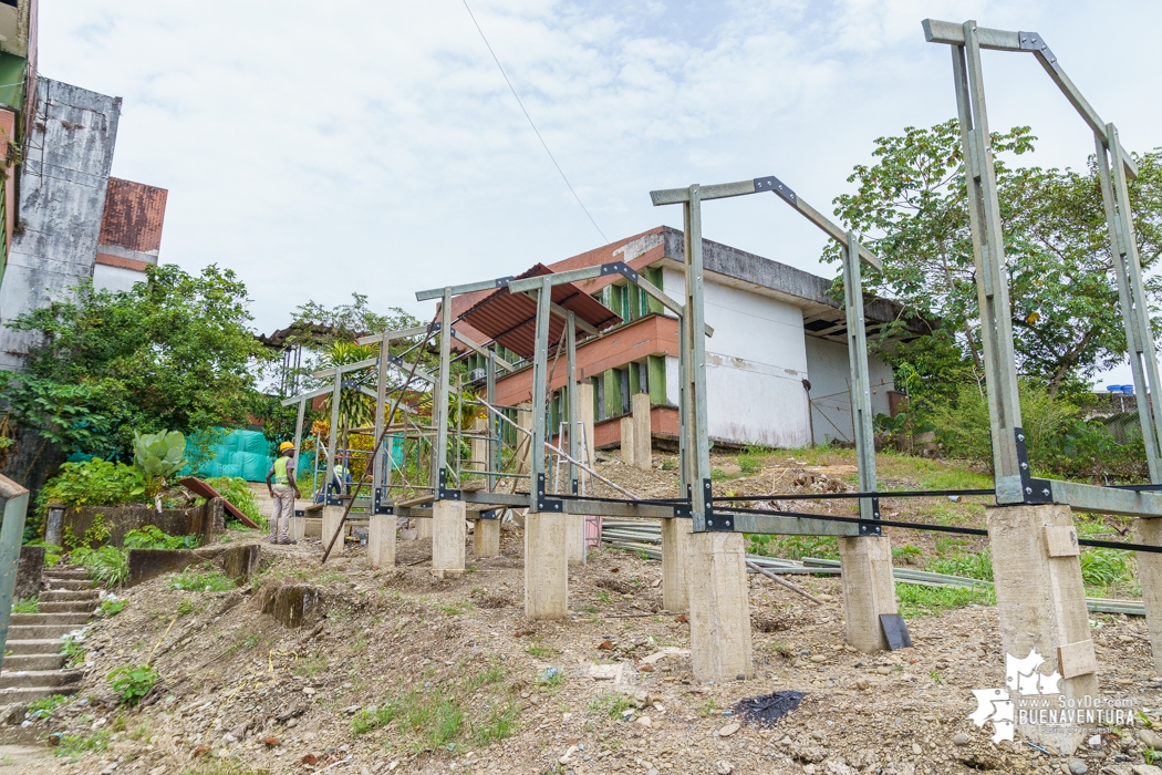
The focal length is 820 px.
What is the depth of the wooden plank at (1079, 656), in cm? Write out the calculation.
Edges: (1058, 663), (1095, 654)
Physical span ≈ 16.4 cm
Span in the image = sqrt((1095 - 1058)^2 + (663 - 654)^2) = 38 px
Distance from the camera = focal length * physical span / span in the image = 820 * 16.4 / 38 = 353.9 cm
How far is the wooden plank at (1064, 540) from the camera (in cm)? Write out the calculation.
Edges: (1045, 540), (1078, 540)
Physical span ≈ 14.9 cm
Span in the image = 1078 - 1045 = 33 px
Distance from the camera = focal length * physical span / span in the image = 820 * 14.9 / 33 = 370.2 cm
